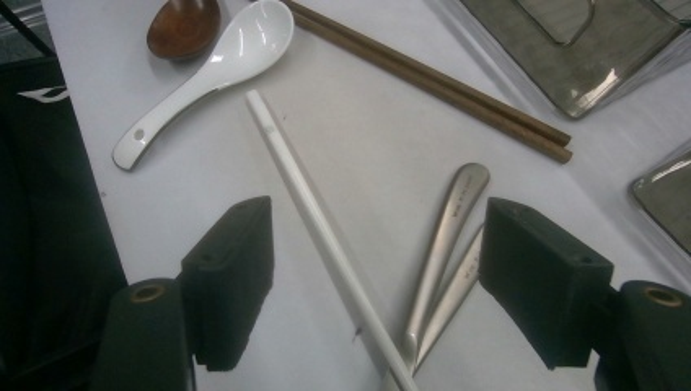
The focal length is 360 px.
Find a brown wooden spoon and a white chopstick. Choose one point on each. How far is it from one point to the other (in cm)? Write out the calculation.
Brown wooden spoon: at (183, 30), depth ≈ 21.2 cm
White chopstick: at (303, 197), depth ≈ 19.5 cm
Difference in the image plane ≈ 12.6 cm
Depth difference = 21.2 − 19.5 = 1.7 cm
Straight-line distance = √(difference in the image plane² + depth difference²) = √(12.6² + 1.7²) = 12.7 cm
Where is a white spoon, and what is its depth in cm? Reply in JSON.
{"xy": [250, 48], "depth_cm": 21.6}
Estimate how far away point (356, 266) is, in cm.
18.3
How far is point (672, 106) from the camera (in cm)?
23.3
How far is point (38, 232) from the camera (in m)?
0.226
